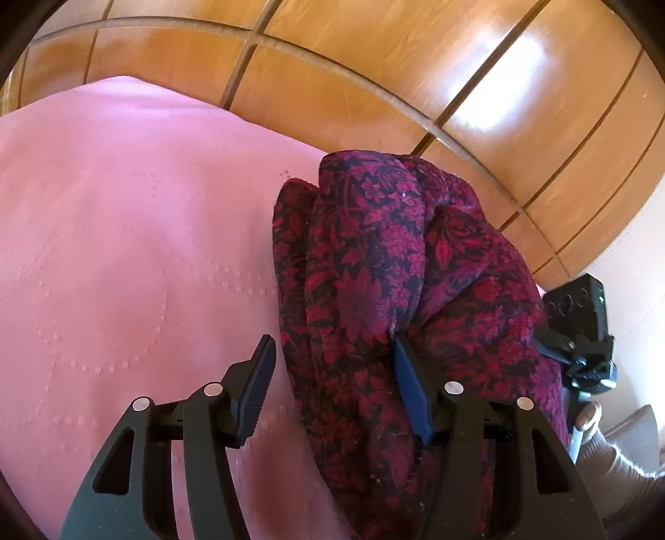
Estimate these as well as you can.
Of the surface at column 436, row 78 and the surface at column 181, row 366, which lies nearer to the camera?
The surface at column 181, row 366.
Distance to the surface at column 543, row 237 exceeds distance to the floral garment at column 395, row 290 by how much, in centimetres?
55.8 centimeters.
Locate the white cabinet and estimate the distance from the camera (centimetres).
No white cabinet visible.
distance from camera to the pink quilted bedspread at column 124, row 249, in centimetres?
12.2 centimeters.
